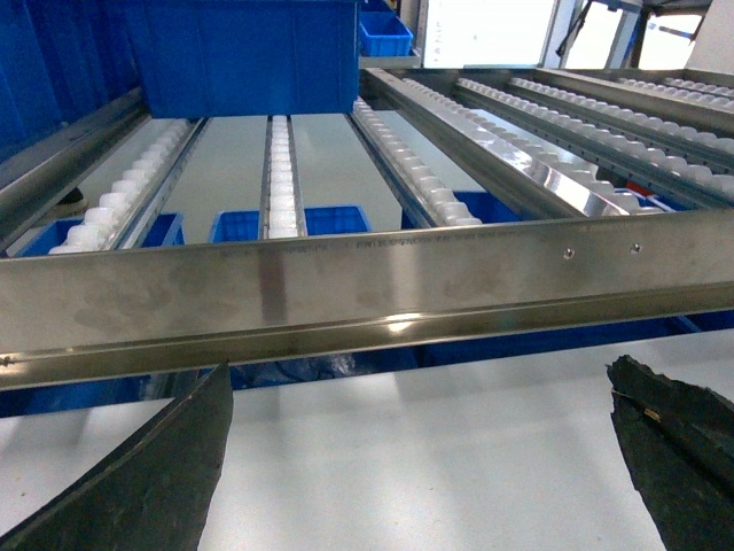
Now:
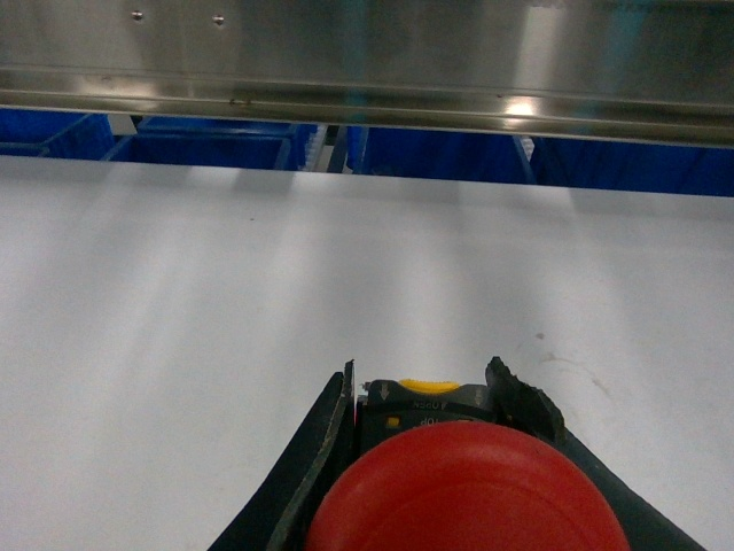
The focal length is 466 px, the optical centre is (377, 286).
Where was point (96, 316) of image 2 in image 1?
out of view
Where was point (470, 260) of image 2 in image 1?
[291, 493]
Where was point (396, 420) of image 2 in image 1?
moved
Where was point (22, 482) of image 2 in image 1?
out of view
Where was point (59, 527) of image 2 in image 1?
out of view
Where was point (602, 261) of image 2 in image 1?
[434, 461]
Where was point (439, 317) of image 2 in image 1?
out of view
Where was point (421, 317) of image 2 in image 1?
out of view
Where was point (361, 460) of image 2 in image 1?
on the gripper
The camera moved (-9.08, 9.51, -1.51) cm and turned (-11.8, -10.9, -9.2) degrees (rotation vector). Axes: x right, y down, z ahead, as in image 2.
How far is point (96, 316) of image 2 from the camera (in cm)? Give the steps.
Match in image 1: out of view, so can't triangulate
Estimated depth ≈ 34.2 cm
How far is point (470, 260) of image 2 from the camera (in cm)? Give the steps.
Match in image 1: (291, 493)
Lens distortion: small
With the camera's turn undone = (291, 493) rotated by (11.8, 10.9, 9.2) degrees = (361, 376)
Disparity in y = 376 - 260 = 116 px
Pixels from centre = 376 - 286 = 90 px
Depth = (focal length × move down - pixels from centre × move ahead) / disparity = (466 × 9.51 - 90 × (-1.51)) / 116 = (4431.66 - (-135.9)) / 116 = 4567.56 / 116 = 39.4 cm
